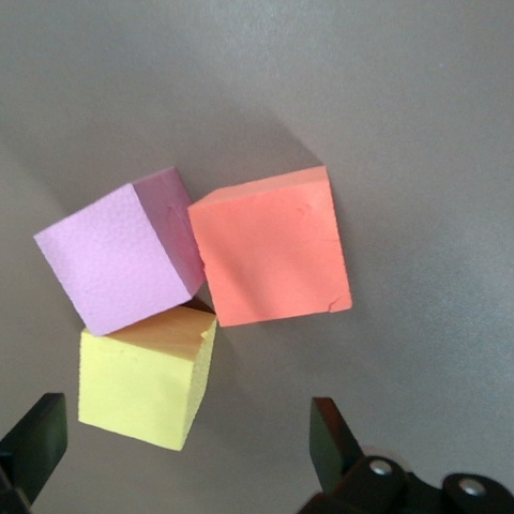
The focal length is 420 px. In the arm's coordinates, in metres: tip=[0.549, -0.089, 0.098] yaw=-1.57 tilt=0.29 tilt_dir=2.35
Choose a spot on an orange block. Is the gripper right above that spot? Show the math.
Orange block: pixel (266, 235)
Where the gripper would land: (232, 313)
Error right in the picture ≈ 0.025 m
Error up in the picture ≈ 0.065 m
Picture right, in the arm's axes = (cos(yaw), sin(yaw)) = (cos(-1.57), sin(-1.57)) = (0.001, -1.000)
Picture up, in the arm's axes = (-sin(yaw), cos(yaw)) = (1.000, 0.001)
Move = error right × picture right + error up × picture up = 0.025 × (0.001, -1.000) + 0.065 × (1.000, 0.001) = (0.065, -0.025) m
Target = tip + move = (0.549, -0.089) + (0.065, -0.025) = (0.614, -0.114) m
Distance to move = √(0.065² + (-0.025)²) = 0.070 m
Lined up (within 0.02 m)? 0.070 ≥ 0.02, so no
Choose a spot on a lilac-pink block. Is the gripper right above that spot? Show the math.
Lilac-pink block: pixel (122, 256)
Where the gripper would land: (232, 313)
Error right in the picture ≈ -0.042 m
Error up in the picture ≈ 0.054 m
Picture right, in the arm's axes = (cos(yaw), sin(yaw)) = (cos(-1.57), sin(-1.57)) = (0.001, -1.000)
Picture up, in the arm's axes = (-sin(yaw), cos(yaw)) = (1.000, 0.001)
Move = error right × picture right + error up × picture up = -0.042 × (0.001, -1.000) + 0.054 × (1.000, 0.001) = (0.054, 0.042) m
Target = tip + move = (0.549, -0.089) + (0.054, 0.042) = (0.603, -0.047) m
Distance to move = √(0.054² + 0.042²) = 0.068 m
Lined up (within 0.02 m)? 0.068 ≥ 0.02, so no
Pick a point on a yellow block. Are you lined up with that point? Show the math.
Yellow block: pixel (144, 372)
Where the gripper would land: (232, 313)
Error right in the picture ≈ -0.038 m
Error up in the picture ≈ -0.011 m
Picture right, in the arm's axes = (cos(yaw), sin(yaw)) = (cos(-1.57), sin(-1.57)) = (0.001, -1.000)
Picture up, in the arm's axes = (-sin(yaw), cos(yaw)) = (1.000, 0.001)
Move = error right × picture right + error up × picture up = -0.038 × (0.001, -1.000) + (-0.011) × (1.000, 0.001) = (-0.011, 0.038) m
Target = tip + move = (0.549, -0.089) + (-0.011, 0.038) = (0.538, -0.051) m
Distance to move = √((-0.011)² + 0.038²) = 0.040 m
Lined up (within 0.02 m)? 0.040 ≥ 0.02, so no
